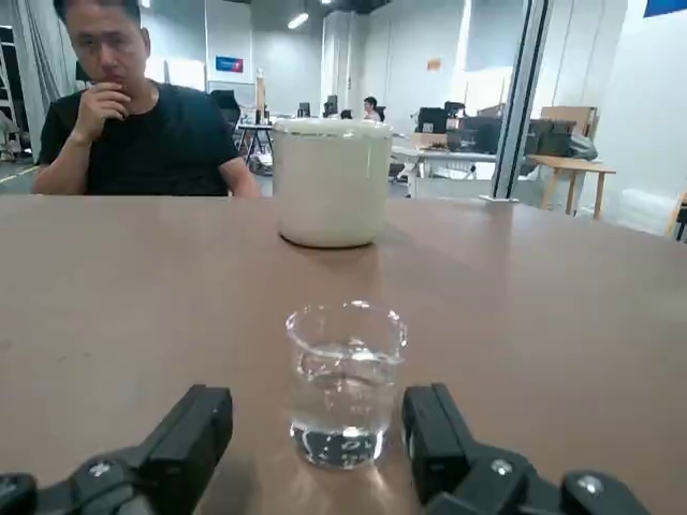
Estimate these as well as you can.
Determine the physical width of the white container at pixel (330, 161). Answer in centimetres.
12.8 cm
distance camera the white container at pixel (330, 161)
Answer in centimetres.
42.9 cm
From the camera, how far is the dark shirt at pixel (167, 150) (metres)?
1.142 m
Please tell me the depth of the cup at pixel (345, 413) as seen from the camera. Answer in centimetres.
17.3 cm
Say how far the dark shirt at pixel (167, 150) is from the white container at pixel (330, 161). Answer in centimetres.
88.2 cm
